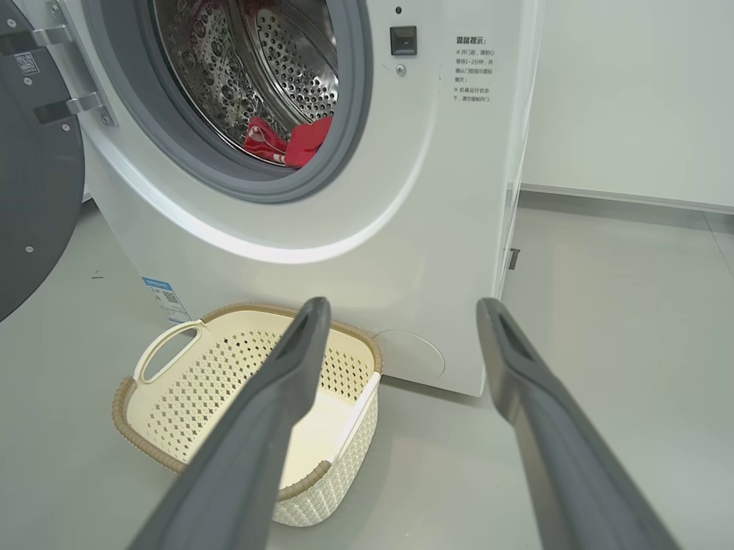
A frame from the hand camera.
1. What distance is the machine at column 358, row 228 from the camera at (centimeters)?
43.2 cm
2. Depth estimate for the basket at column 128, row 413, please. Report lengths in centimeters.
41.2 cm
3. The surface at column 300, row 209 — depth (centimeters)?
45.2 cm
